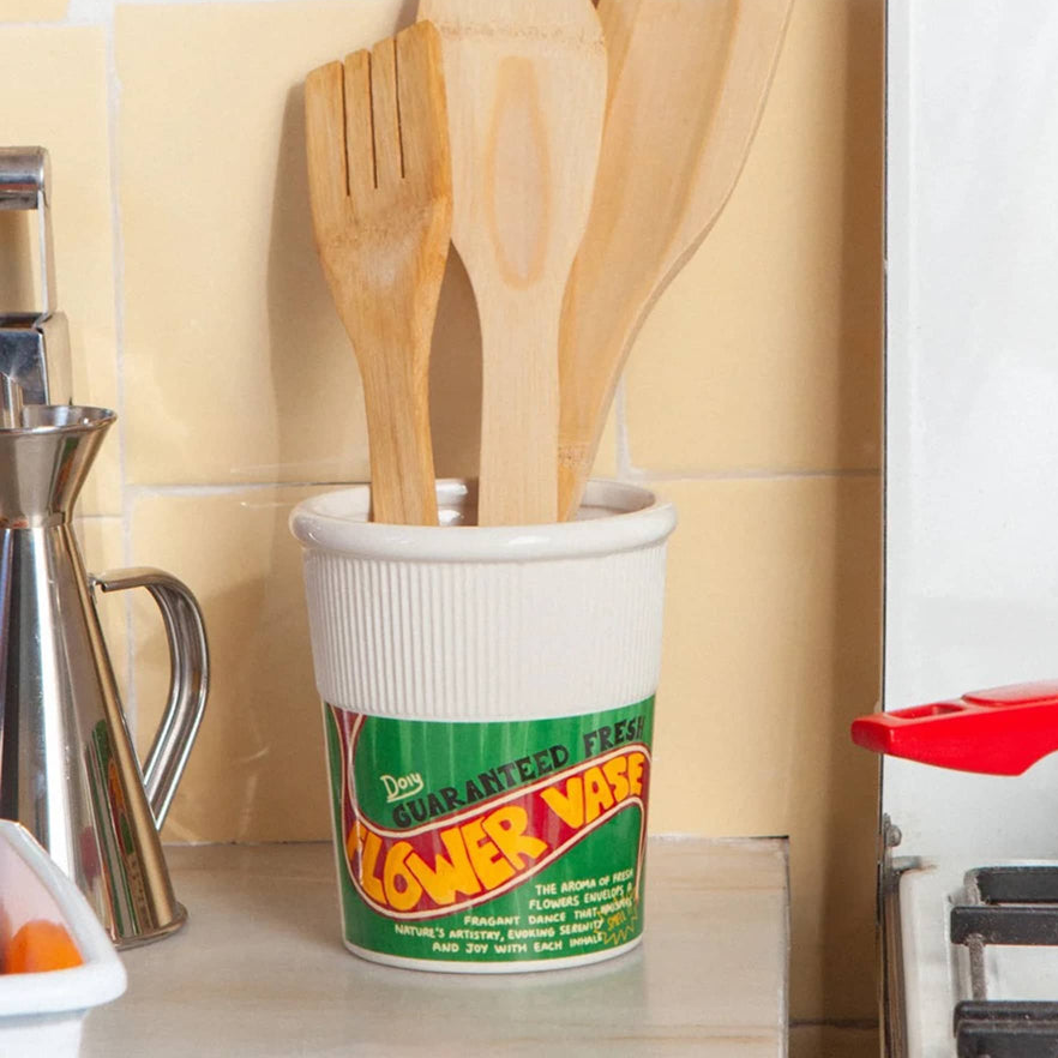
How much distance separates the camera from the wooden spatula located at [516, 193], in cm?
86.8 cm.

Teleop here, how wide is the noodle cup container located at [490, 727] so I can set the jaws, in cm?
10.4 cm.

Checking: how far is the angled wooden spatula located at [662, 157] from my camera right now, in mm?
891 mm.

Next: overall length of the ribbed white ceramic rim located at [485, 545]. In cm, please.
12.3 cm.

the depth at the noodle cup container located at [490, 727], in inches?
31.5 in.

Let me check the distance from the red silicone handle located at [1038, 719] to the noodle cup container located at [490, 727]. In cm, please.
17.2 cm.

